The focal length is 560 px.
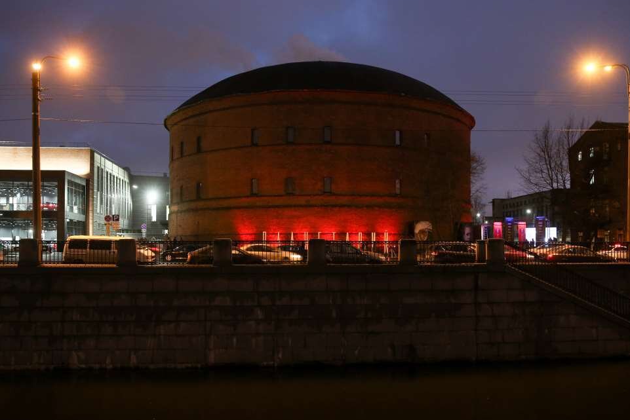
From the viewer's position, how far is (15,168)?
60869 mm

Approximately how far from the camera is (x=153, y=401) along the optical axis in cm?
1474

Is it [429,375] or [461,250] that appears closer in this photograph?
[429,375]

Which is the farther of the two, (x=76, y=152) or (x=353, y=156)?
(x=76, y=152)

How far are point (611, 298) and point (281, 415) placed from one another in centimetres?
1191

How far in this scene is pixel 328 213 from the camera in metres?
41.6

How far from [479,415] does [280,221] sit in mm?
29130

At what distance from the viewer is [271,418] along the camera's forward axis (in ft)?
44.9

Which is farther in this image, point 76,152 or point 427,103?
point 76,152

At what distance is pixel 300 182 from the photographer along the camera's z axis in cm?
4170

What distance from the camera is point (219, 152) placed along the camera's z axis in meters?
43.9

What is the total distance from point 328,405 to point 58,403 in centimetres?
702

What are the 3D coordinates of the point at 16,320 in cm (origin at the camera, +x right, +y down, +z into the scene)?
(-894, 332, 1687)

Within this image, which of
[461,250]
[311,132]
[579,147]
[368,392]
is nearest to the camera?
[368,392]

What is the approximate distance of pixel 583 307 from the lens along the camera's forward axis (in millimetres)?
17708

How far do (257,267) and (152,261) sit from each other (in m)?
3.76

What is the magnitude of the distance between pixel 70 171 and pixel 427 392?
184 feet

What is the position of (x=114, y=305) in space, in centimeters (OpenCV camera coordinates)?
(-607, 288, 1700)

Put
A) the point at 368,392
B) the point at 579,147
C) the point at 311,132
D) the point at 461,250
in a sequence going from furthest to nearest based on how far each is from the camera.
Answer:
the point at 579,147 → the point at 311,132 → the point at 461,250 → the point at 368,392

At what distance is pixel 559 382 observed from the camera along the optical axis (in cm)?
1605

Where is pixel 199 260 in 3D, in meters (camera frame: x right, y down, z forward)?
(-3.94, 1.72, 19.12)

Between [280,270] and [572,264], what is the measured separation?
32.0ft

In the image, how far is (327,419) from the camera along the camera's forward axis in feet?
44.7
